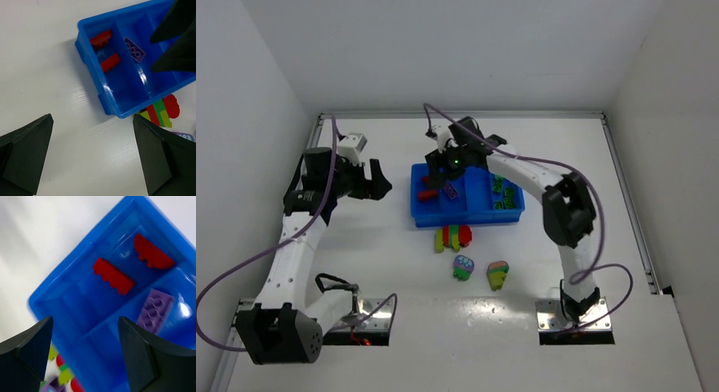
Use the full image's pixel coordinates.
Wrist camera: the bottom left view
left or right of the gripper, the blue plastic tray at [73, 261]?
Answer: left
What's the along-axis gap between the gripper tips and the blue plastic tray at [73, 261]? Roughly is fine.
Answer: 8cm
